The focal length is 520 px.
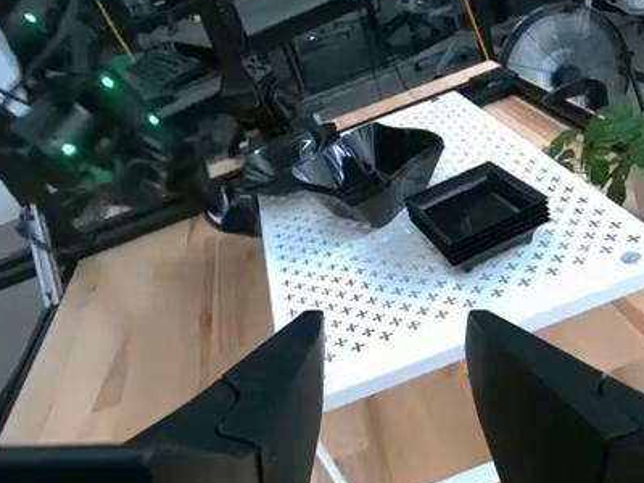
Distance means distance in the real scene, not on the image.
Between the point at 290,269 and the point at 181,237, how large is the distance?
456 millimetres

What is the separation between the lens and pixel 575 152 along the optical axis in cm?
47.8

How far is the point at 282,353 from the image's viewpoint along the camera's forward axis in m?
0.083

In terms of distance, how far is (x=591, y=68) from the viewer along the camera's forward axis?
1997 mm

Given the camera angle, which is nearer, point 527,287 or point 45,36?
point 527,287

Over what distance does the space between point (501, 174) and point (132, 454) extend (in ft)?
1.005

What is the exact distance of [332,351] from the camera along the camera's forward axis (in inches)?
11.06

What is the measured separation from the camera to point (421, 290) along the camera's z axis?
29.7 centimetres

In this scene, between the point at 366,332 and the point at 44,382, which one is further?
the point at 44,382

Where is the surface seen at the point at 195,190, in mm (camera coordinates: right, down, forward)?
(-148, -60, 627)

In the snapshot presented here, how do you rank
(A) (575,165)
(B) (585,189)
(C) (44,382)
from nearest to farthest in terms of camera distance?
(B) (585,189), (A) (575,165), (C) (44,382)

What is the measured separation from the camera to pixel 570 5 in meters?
1.947

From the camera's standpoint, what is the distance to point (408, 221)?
359 millimetres

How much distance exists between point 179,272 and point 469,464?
46.0 cm

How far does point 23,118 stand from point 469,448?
18.84 inches

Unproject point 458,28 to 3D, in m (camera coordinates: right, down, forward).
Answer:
(0.892, -1.395, 3.351)

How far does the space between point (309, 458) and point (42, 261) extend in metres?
0.775

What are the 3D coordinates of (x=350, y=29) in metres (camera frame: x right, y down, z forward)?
(0.194, -1.424, 3.492)

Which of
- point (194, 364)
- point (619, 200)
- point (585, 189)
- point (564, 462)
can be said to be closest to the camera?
point (564, 462)

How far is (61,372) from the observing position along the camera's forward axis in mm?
595

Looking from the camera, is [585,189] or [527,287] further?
[585,189]

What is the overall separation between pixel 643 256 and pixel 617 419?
23.7 cm

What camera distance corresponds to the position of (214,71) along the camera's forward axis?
126.2 cm
